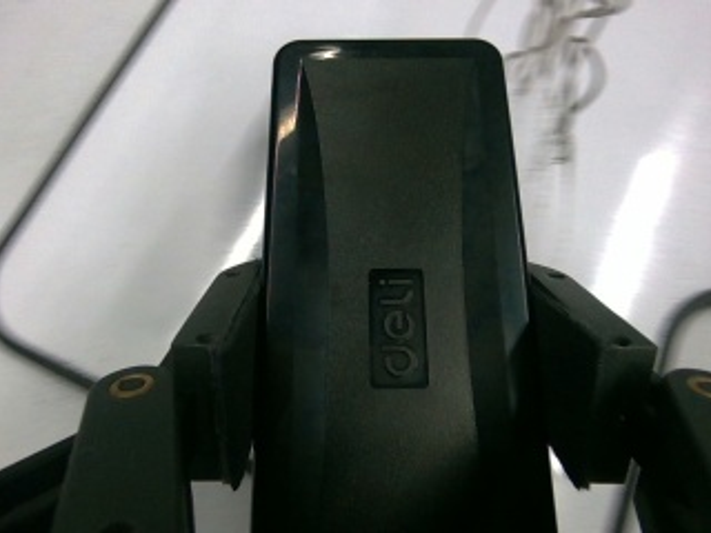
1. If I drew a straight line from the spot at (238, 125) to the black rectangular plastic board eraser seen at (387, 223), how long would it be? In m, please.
0.071 meters
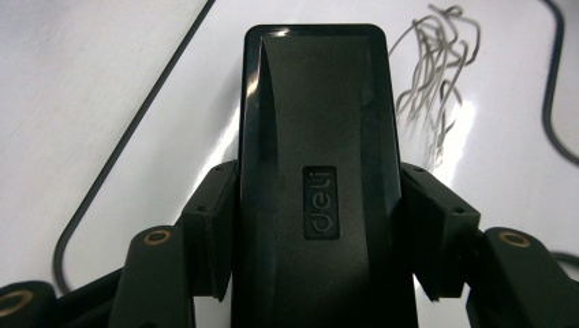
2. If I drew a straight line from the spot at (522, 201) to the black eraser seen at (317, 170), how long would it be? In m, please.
0.093 meters
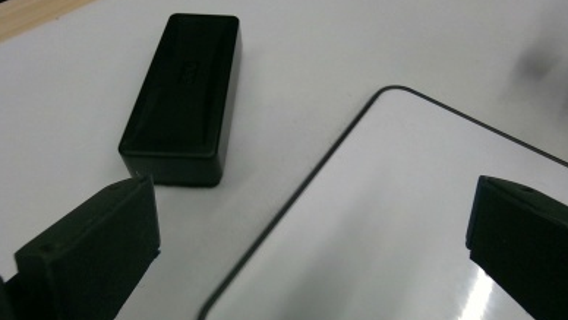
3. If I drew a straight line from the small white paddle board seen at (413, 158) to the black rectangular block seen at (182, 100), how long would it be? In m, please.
0.140 meters
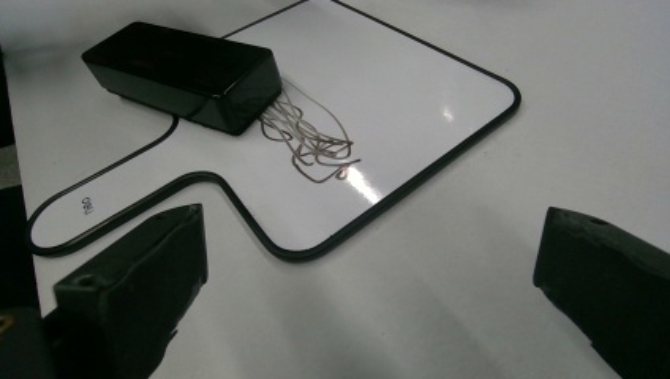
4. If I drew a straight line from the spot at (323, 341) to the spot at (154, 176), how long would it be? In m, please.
0.127 meters
